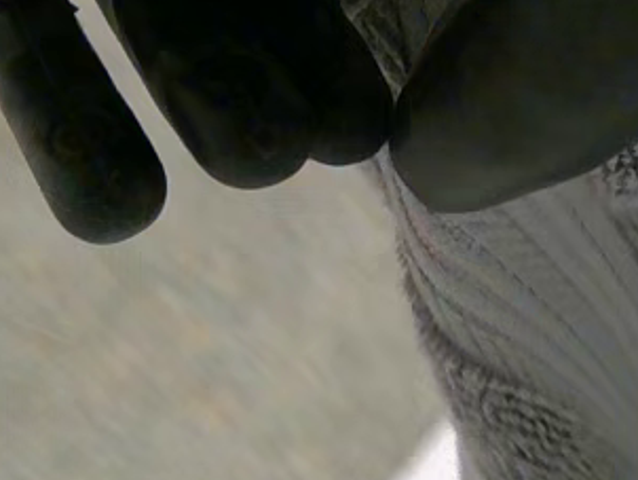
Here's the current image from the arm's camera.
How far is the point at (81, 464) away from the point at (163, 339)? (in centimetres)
10.7 cm
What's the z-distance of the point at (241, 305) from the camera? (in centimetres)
63.9 cm
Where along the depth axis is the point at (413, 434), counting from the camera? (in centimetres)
65.7 cm
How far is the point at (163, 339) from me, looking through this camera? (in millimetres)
627 mm
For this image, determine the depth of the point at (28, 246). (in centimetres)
61.3 cm
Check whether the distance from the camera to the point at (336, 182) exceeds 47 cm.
yes
